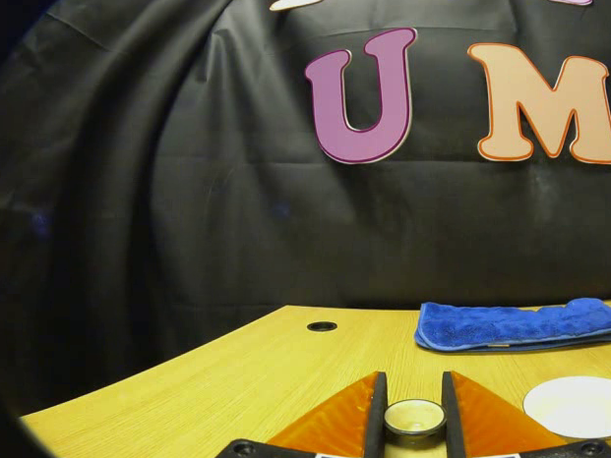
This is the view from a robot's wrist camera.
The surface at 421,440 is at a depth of 90mm.
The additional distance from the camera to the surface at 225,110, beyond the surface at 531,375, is 405mm.
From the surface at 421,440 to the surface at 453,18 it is 874mm.
